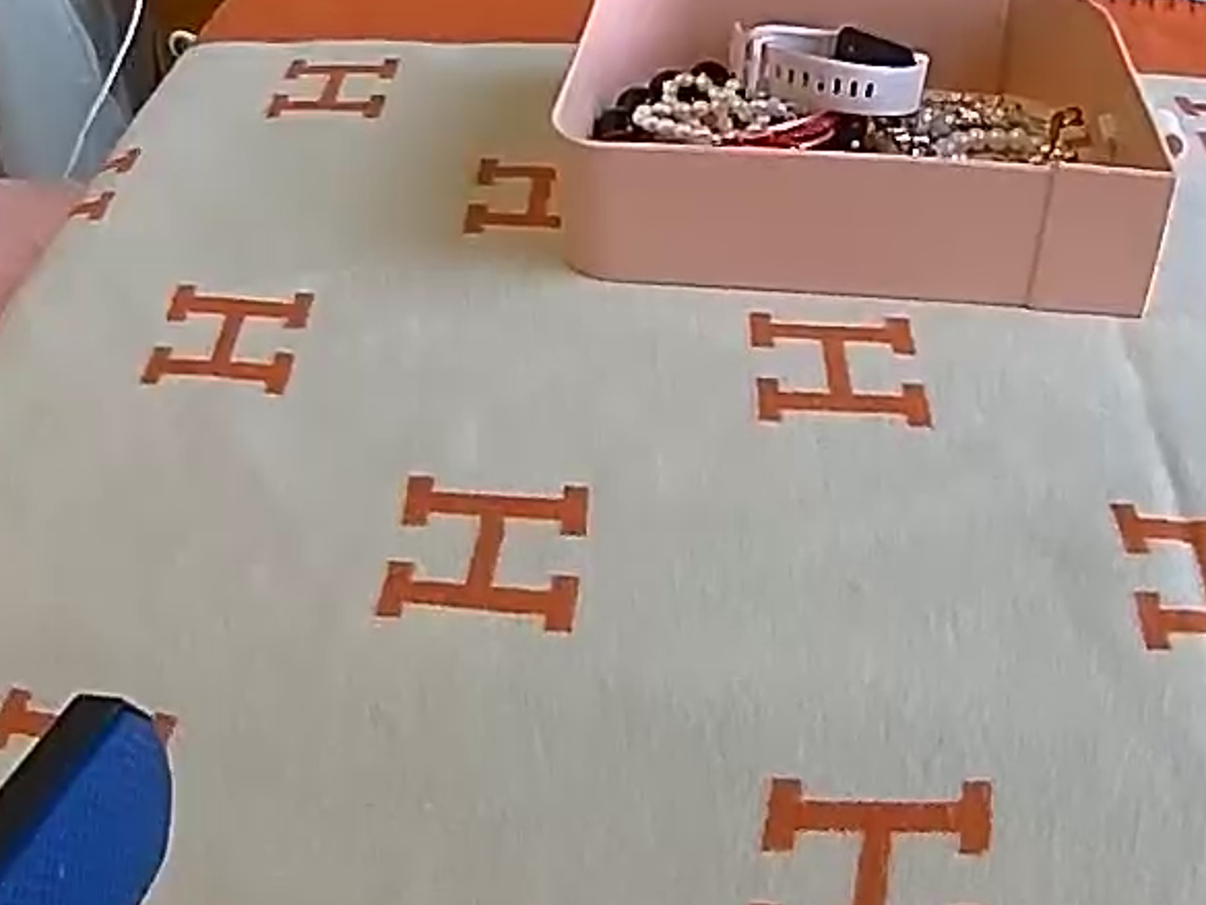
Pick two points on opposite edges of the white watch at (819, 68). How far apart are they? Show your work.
Actual size ≈ 5.9 cm
Opposite edges: (739, 57), (926, 83)
Apparent size = √((926 − 739)² + (83 − 57)²) = 189 px
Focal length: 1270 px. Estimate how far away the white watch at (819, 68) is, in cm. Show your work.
Distance = focal length × actual size ÷ apparent size = 1270 × 5.9 ÷ 189 = 39.6 cm
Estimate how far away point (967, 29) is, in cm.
44.2
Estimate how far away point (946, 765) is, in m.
0.25
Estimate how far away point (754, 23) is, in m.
0.45
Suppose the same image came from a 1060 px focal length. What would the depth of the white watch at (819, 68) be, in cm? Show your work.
Distance = focal length × actual size ÷ apparent size = 1060 × 5.9 ÷ 189 = 33.1 cm
